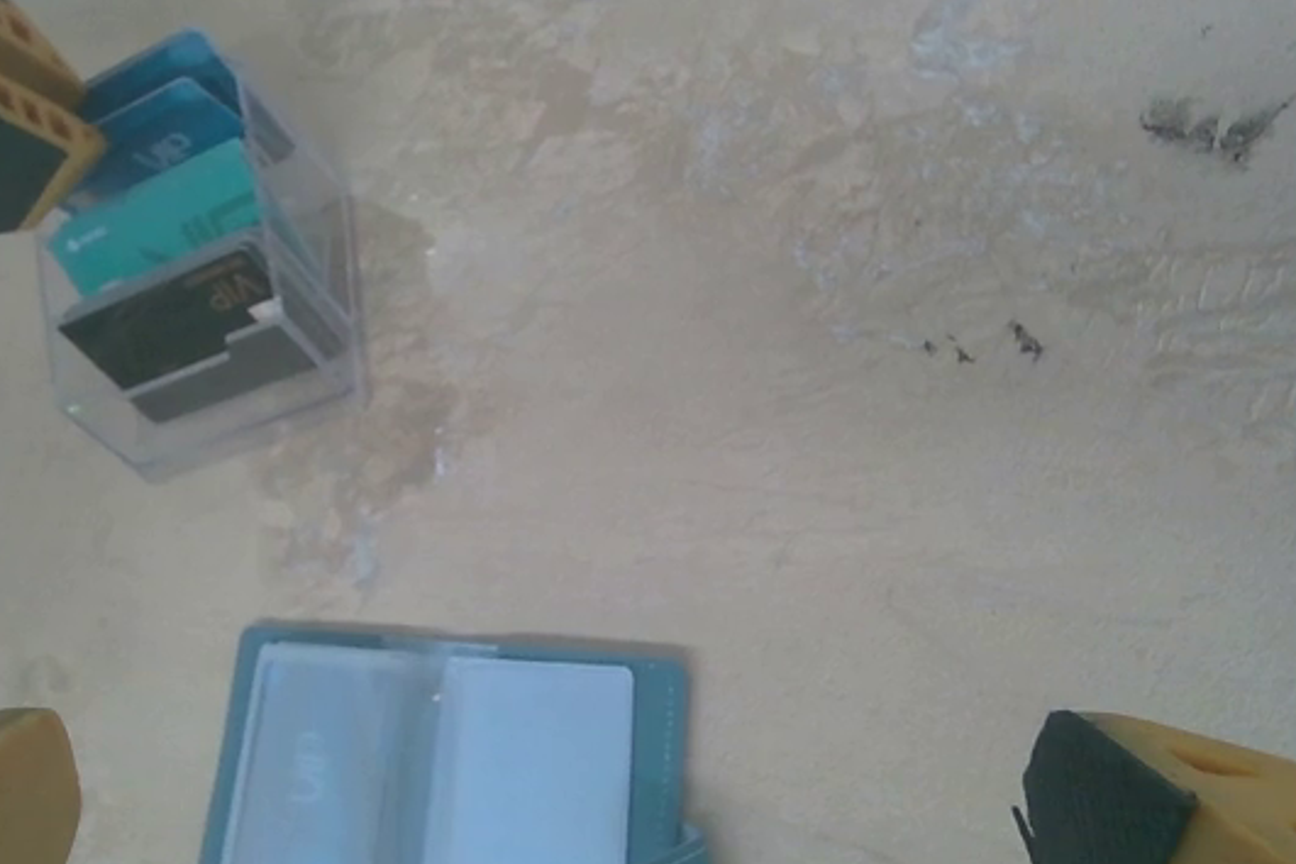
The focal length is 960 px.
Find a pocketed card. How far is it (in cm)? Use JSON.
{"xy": [164, 320], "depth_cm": 33.9}
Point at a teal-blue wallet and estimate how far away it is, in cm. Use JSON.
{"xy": [445, 826], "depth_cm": 27.9}
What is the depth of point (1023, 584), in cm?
24.4
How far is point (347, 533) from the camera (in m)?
0.33
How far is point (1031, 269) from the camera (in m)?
0.27
